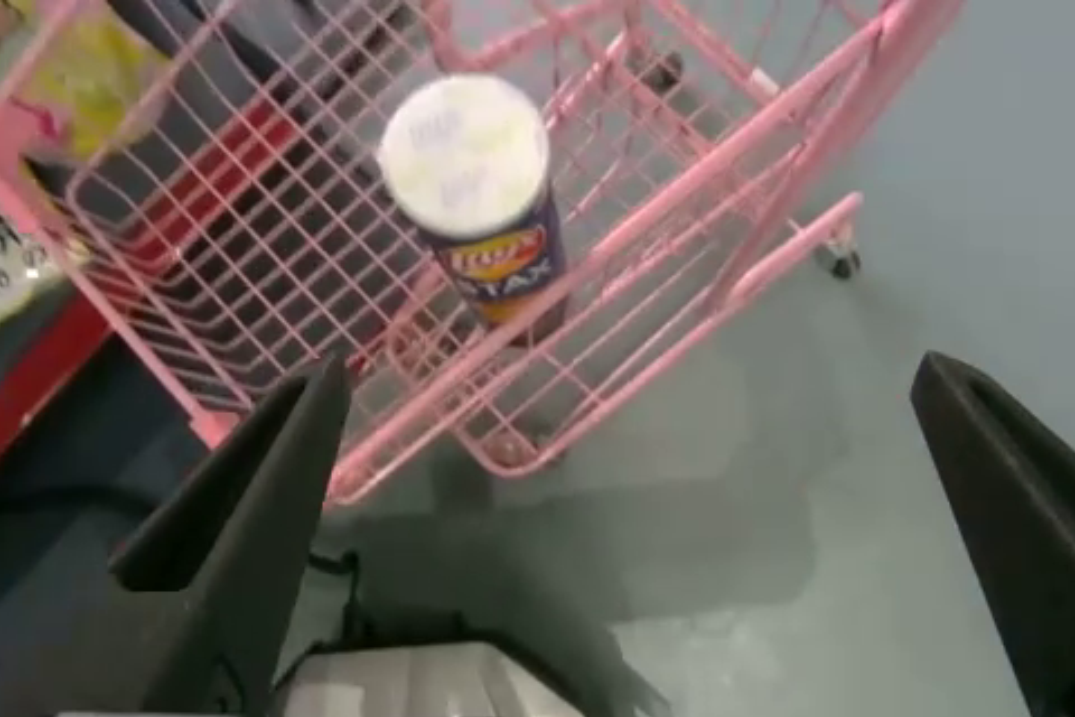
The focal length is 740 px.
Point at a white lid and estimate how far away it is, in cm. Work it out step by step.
Pixel: (462, 155)
Edge pixels: (393, 192), (541, 118)
Size in the image = sqrt((541 - 393)^2 + (192 - 118)^2) = 165 px
Actual size: about 7.0 cm
Depth = focal length * actual size / size in the image = 740 * 7.0 / 165 = 31.4 cm
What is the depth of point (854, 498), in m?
1.090
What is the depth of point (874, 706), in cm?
106.8
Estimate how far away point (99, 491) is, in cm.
107.0
